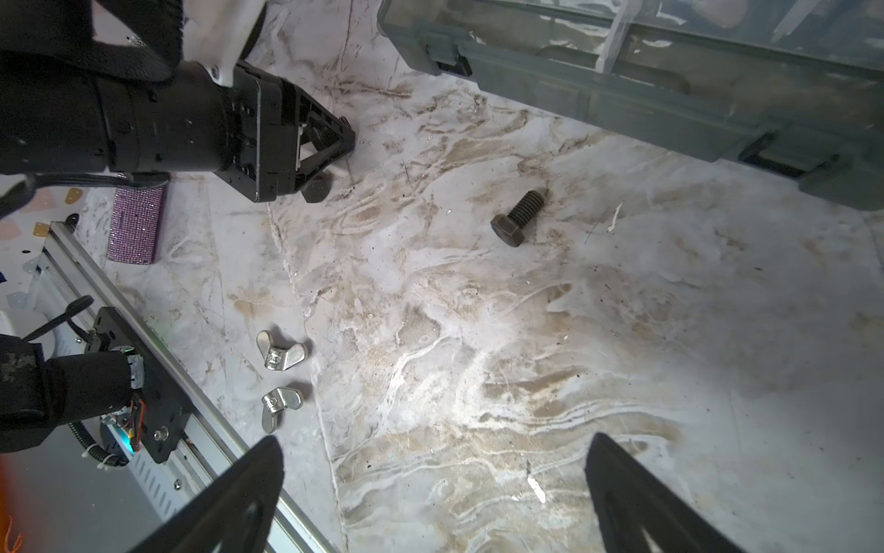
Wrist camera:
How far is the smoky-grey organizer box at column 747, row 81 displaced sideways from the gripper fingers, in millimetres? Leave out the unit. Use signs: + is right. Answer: 173
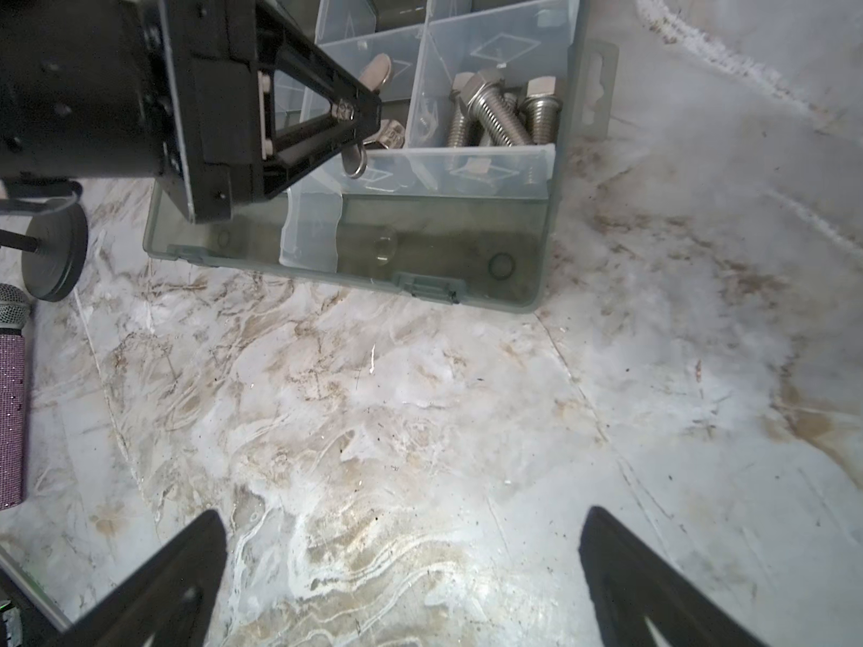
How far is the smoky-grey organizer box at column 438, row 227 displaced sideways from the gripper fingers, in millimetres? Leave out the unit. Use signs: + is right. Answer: 20
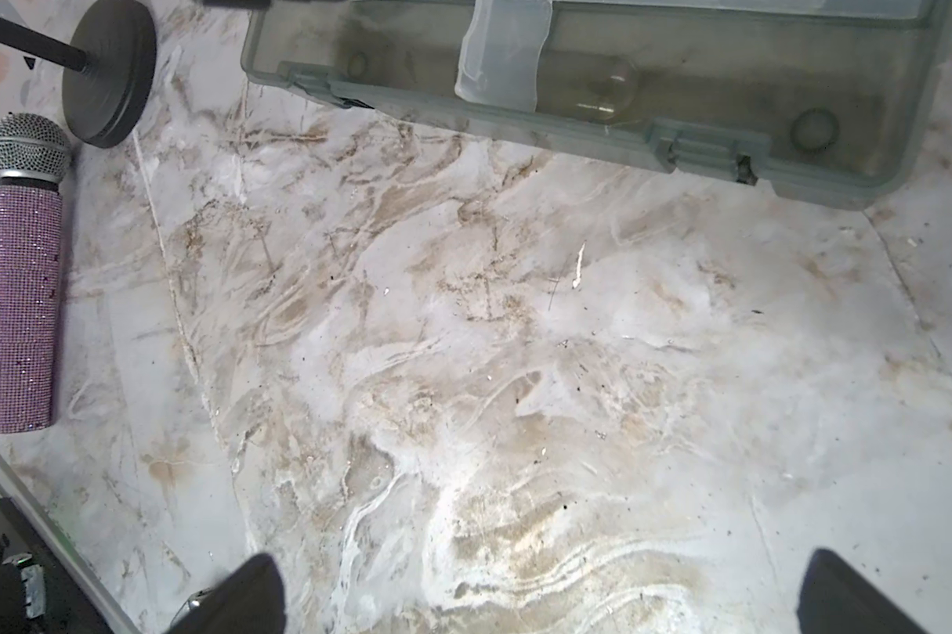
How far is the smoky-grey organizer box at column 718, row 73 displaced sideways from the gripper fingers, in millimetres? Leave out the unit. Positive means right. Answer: 67
